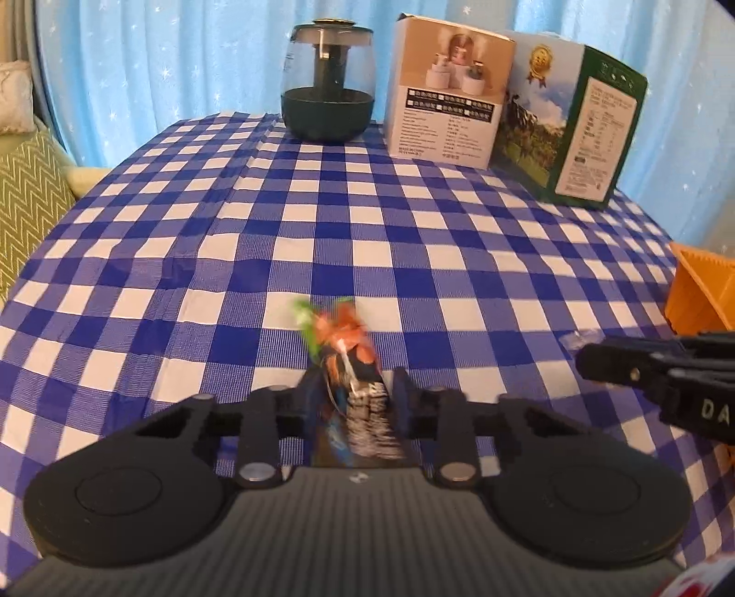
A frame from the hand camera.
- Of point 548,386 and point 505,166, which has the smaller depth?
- point 548,386
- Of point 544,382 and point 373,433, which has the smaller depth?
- point 373,433
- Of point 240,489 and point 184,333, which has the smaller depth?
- point 240,489
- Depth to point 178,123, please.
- 0.485 metres
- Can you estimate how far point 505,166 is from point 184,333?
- 0.438 metres
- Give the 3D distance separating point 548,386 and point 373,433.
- 0.123 metres
